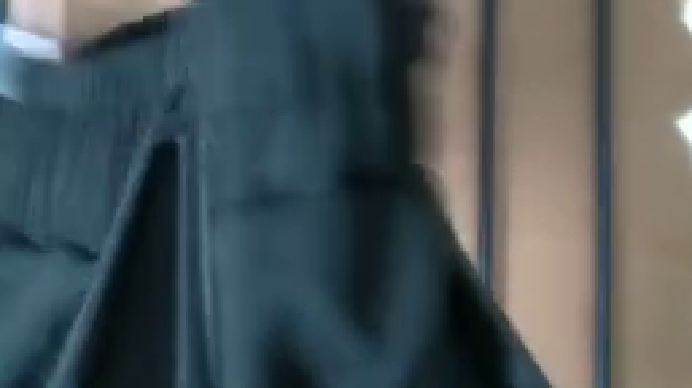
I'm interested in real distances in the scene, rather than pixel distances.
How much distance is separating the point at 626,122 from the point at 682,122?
85 millimetres

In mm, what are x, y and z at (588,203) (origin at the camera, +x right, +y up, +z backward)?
(346, -13, -1335)

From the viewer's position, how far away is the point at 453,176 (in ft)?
4.29

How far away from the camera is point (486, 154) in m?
1.32

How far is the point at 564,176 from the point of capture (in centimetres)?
133.4

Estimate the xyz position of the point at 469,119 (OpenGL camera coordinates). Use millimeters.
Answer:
(177, 110, -1325)

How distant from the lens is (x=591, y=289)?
131.9cm

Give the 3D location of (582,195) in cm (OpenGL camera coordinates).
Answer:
(33.9, -0.1, -133.5)

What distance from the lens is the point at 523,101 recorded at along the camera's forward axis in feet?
4.40

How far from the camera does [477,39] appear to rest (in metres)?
1.34

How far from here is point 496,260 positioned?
1.30 m

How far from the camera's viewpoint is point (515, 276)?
1.30m

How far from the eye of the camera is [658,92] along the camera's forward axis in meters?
1.38
